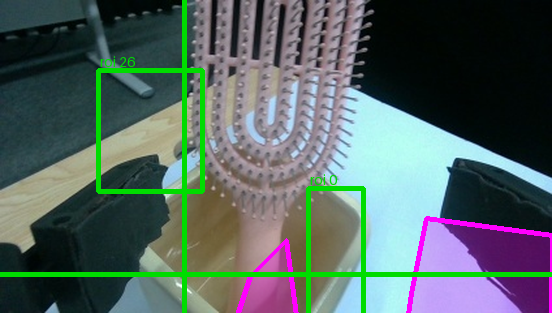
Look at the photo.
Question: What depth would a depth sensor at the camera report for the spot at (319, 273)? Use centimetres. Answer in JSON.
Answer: {"estimate_cm": 16.8}

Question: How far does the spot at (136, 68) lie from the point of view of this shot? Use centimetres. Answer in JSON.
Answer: {"estimate_cm": 148.9}

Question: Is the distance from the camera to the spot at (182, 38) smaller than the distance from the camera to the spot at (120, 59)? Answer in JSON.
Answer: {"estimate": false}

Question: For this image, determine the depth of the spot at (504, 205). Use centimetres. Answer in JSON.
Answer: {"estimate_cm": 6.9}

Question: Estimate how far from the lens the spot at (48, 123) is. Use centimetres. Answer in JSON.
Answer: {"estimate_cm": 112.6}

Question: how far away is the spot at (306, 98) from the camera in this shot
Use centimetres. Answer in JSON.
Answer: {"estimate_cm": 8.8}

